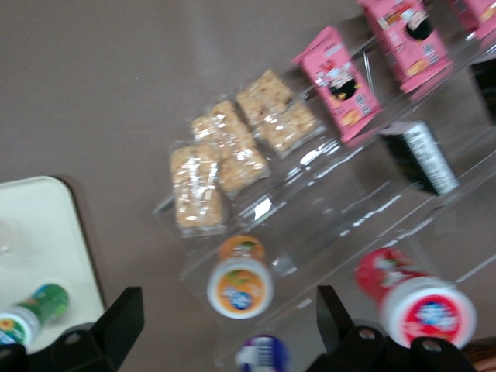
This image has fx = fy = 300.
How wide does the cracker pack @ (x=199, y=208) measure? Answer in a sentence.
The width of the cracker pack @ (x=199, y=208) is 56mm.
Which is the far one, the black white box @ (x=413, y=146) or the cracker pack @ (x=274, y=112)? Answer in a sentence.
Between the black white box @ (x=413, y=146) and the cracker pack @ (x=274, y=112), the object deeper in the scene is the cracker pack.
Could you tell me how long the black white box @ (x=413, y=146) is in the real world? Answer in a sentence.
At its longest, the black white box @ (x=413, y=146) measures roughly 79mm.
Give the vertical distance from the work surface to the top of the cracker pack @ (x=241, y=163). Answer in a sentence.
The top of the cracker pack @ (x=241, y=163) is 58mm above the work surface.
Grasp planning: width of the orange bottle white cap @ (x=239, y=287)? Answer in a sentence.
A grasp on the orange bottle white cap @ (x=239, y=287) requires a jaw opening of about 58mm.
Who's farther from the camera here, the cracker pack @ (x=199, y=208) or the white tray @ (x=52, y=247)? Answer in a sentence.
Of the cracker pack @ (x=199, y=208) and the white tray @ (x=52, y=247), the more distant from the viewpoint is the white tray.
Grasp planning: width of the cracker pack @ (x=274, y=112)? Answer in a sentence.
For the cracker pack @ (x=274, y=112), the width is 68mm.
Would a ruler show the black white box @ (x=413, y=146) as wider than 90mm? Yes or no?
No.
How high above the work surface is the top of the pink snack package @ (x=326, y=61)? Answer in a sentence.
The top of the pink snack package @ (x=326, y=61) is 67mm above the work surface.
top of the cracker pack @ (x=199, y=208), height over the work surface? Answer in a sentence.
The top of the cracker pack @ (x=199, y=208) is 62mm above the work surface.
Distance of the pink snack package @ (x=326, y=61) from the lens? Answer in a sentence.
From where the picture was taken, the pink snack package @ (x=326, y=61) is about 335mm away.
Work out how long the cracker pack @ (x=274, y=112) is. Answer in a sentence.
Physically, the cracker pack @ (x=274, y=112) is about 103mm in length.
